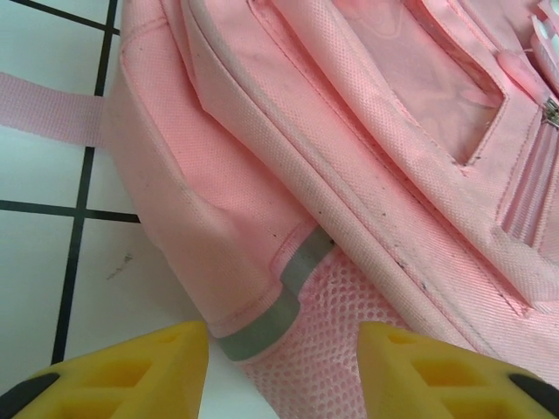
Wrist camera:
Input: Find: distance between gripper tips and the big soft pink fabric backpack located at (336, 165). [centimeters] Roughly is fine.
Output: Roughly 5 centimeters
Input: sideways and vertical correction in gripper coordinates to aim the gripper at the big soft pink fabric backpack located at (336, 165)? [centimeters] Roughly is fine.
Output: Right by 2 centimeters, up by 4 centimeters
